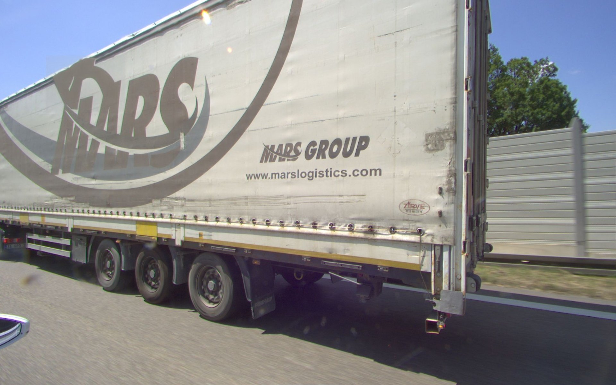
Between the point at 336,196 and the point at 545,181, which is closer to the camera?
the point at 336,196

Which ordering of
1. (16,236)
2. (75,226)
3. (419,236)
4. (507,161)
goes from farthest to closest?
(16,236) → (75,226) → (419,236) → (507,161)

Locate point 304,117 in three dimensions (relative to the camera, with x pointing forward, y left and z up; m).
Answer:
(3.17, 0.03, 0.78)

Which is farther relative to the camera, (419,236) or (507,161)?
(419,236)

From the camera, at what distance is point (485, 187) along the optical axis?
7.62ft

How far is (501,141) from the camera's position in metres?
2.31

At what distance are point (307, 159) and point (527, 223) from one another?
6.81 meters

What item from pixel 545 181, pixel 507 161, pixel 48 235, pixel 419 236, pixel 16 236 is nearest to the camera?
pixel 507 161

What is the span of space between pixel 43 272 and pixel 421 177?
8.01m

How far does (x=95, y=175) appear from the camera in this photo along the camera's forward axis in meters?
5.50

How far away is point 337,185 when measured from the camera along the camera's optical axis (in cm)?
297

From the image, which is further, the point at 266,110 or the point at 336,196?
the point at 266,110

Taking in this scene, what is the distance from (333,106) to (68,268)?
747 cm

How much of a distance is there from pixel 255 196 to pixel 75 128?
15.3 ft

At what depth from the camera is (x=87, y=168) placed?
567 centimetres

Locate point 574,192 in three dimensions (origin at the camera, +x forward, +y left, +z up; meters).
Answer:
(6.96, -5.88, 0.13)

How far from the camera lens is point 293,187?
3.25m

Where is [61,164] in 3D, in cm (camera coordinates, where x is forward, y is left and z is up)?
(624, 490, 65)

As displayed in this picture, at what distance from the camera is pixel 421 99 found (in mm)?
2568

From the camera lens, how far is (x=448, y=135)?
2487mm

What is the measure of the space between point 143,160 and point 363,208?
3.54m

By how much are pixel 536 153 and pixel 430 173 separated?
6434mm

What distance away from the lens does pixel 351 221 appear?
2879mm
